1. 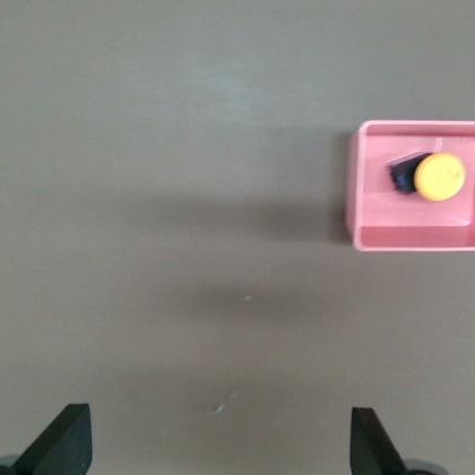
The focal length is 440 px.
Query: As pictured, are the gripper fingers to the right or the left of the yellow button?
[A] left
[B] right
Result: [A]
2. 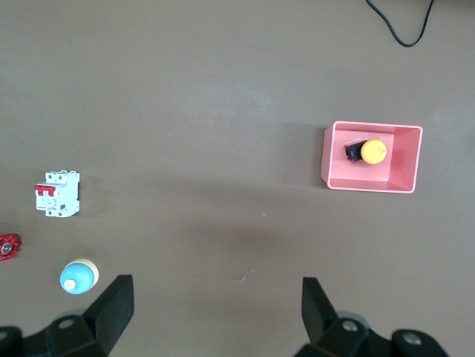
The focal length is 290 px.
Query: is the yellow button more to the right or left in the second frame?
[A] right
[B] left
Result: [A]
